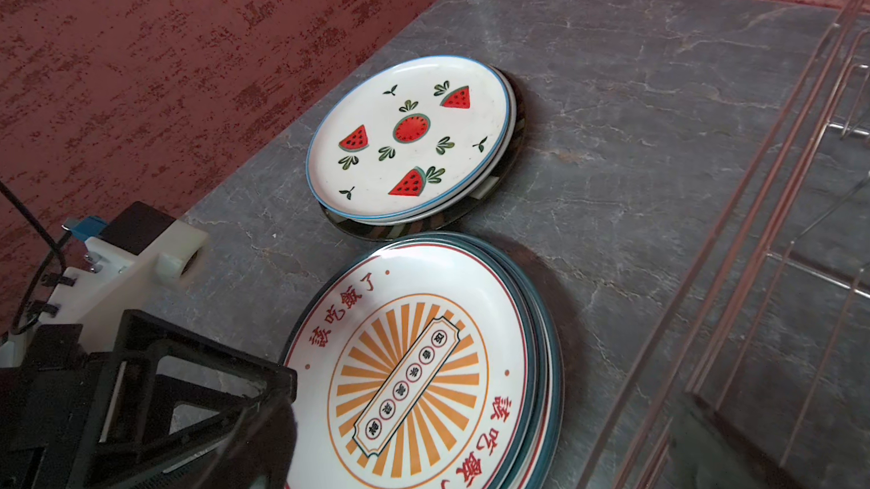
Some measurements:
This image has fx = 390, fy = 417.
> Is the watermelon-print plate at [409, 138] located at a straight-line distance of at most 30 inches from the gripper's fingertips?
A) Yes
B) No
A)
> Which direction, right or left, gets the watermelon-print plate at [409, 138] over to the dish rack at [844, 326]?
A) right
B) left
A)
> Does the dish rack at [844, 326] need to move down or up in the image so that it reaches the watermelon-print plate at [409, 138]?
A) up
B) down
A)
